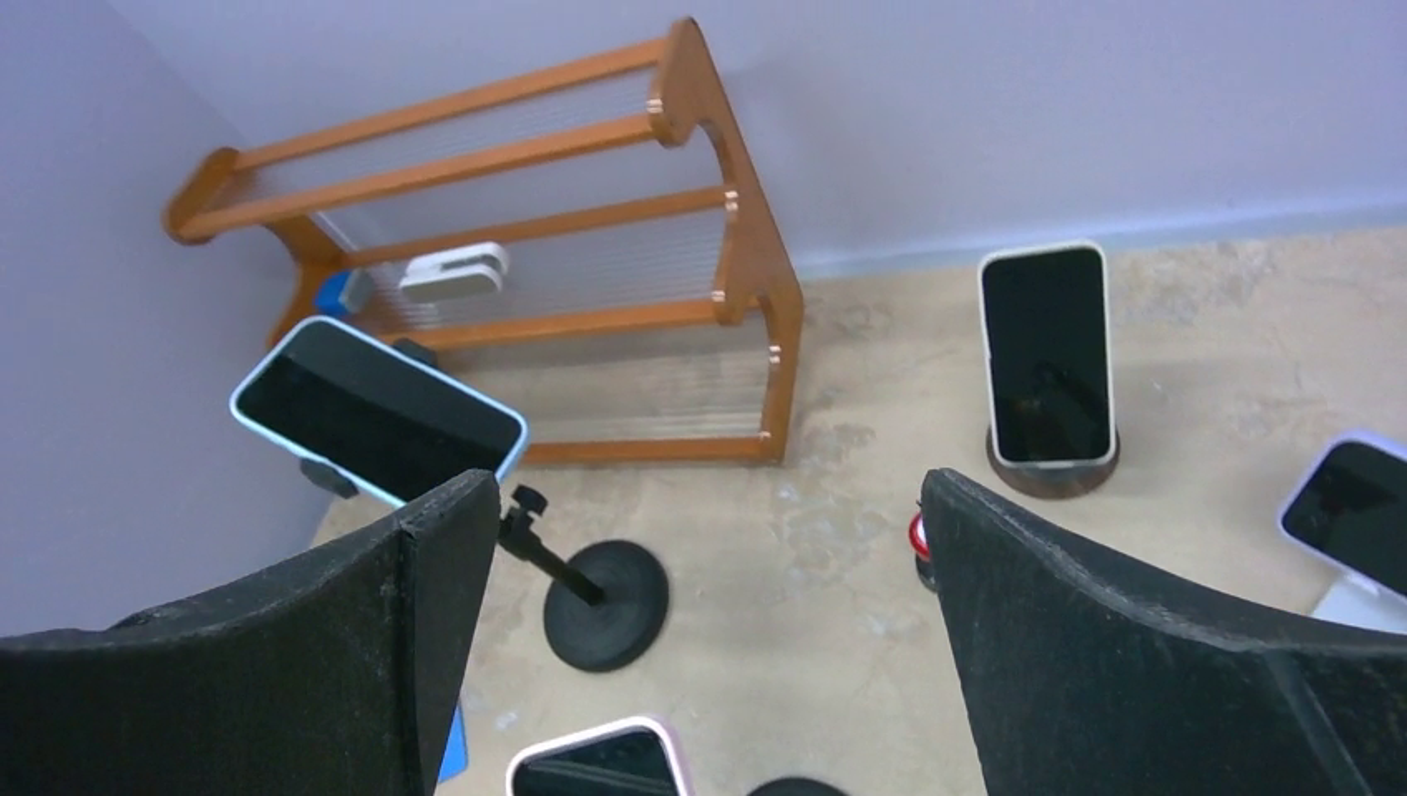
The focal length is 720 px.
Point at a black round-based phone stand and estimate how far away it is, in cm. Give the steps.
Pixel: (603, 634)
Endpoints: (567, 662), (646, 551)
Size in the image = sqrt((646 - 567)^2 + (662 - 551)^2) = 136 px
Real size: about 10.8 cm
Distance from the camera = focal length * real size / size in the image = 720 * 10.8 / 136 = 57.2 cm
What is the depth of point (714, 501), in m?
0.63
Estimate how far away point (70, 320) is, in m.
0.60
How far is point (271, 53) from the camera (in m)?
0.63
